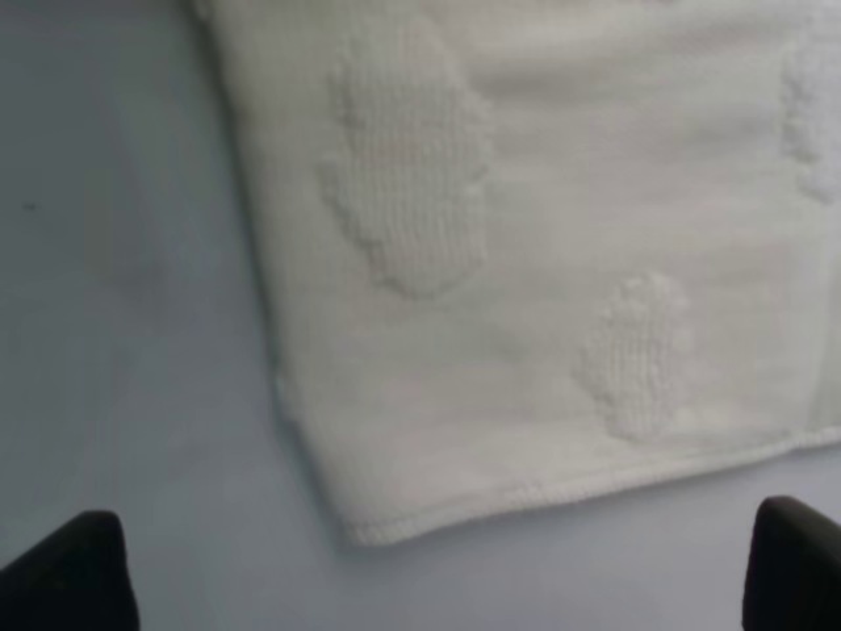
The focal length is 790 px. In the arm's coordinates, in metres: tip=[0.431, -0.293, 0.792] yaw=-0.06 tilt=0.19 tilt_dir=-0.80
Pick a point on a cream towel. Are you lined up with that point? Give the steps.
Cream towel: pixel (544, 217)
Spot straight below the gripper: (408, 359)
Offset right in the picture ~ 0.028 m
Offset up in the picture ~ 0.027 m
Picture right, in the arm's axes = (cos(yaw), sin(yaw)) = (cos(-0.06), sin(-0.06)) = (0.998, -0.060)
Picture up, in the arm's axes = (-sin(yaw), cos(yaw)) = (0.060, 0.998)
Move = offset right * picture right + offset up * picture up = 0.028 * (0.998, -0.060) + 0.027 * (0.060, 0.998) = (0.030, 0.025) m
New position = tip + move = (0.431, -0.293) + (0.030, 0.025) = (0.461, -0.268) m
Length of the move = sqrt(0.030**2 + 0.025**2) = 0.039 m
Lined up (within 0.02 m)? 0.039 >= 0.02, so no
